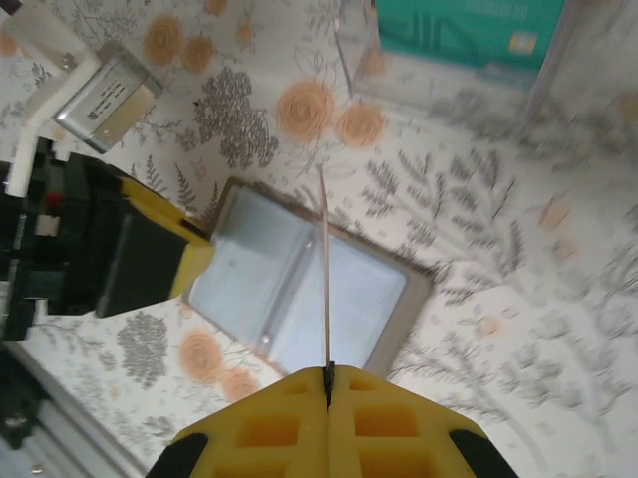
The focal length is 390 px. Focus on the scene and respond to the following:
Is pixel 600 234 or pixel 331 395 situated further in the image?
pixel 600 234

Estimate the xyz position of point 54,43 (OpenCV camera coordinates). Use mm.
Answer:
(-110, -80, 158)

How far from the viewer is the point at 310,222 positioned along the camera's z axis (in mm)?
251

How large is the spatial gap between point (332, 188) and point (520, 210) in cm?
10.9

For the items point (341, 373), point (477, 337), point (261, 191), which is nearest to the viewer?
point (341, 373)

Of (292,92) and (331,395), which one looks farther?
(292,92)

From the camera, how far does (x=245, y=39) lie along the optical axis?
27.7 cm

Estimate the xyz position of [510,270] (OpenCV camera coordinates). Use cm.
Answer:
(10.1, 1.7, 20.7)

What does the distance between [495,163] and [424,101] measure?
0.05 metres

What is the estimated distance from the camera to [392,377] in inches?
9.17

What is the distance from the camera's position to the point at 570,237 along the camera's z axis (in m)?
0.20

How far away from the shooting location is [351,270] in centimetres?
23.9

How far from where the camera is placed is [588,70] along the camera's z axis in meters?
0.19

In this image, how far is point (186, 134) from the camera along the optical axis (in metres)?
0.30

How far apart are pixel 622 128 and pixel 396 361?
0.554 feet

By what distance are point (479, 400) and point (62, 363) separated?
0.36 metres

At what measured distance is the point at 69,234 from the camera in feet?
0.56
